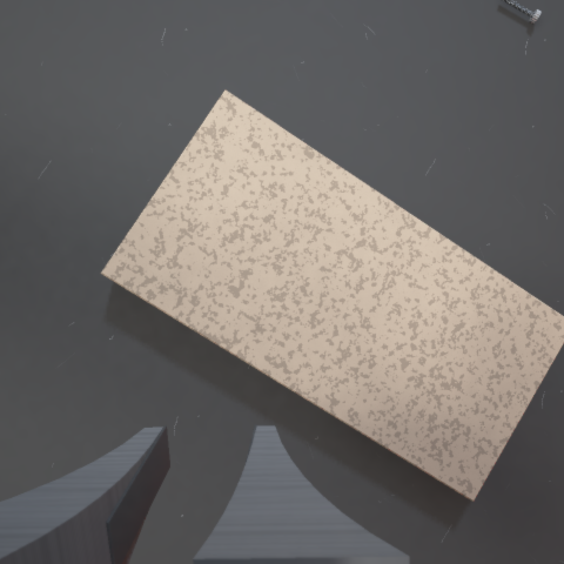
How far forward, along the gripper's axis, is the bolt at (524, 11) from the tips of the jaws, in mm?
That'd be 194 mm.

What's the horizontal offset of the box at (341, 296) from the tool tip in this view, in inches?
Something like 1.5 in to the right.

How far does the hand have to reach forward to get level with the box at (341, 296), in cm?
Looks like 12.6 cm.

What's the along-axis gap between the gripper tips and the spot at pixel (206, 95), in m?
0.165 m ahead.

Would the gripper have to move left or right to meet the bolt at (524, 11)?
For the bolt at (524, 11), it's right.

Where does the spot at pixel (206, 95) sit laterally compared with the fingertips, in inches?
It's 1.4 in to the left.

